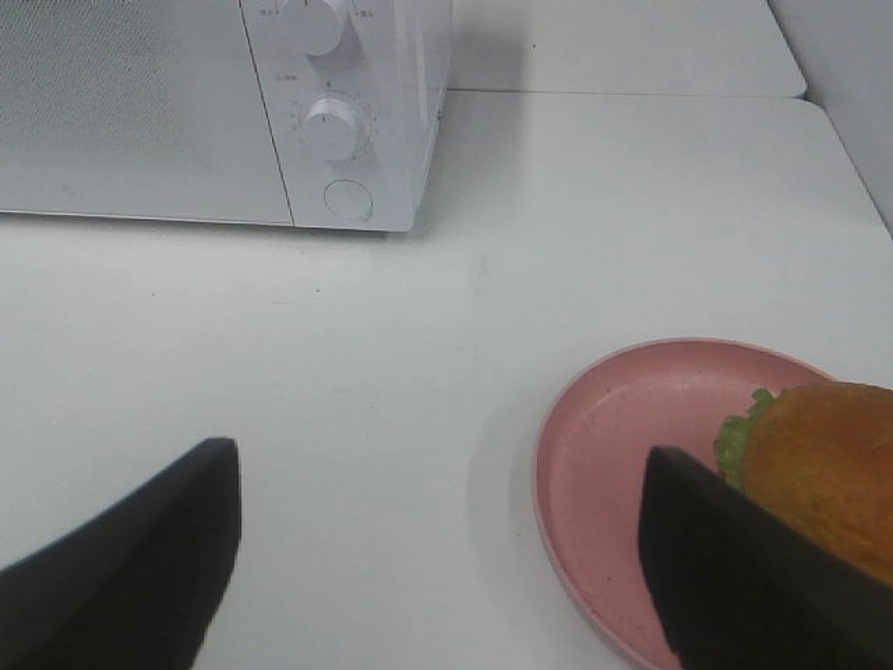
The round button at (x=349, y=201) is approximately 3.4 centimetres in width.
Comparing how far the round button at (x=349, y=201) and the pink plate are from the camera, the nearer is the pink plate.
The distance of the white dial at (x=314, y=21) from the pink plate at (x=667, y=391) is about 29.6 centimetres.
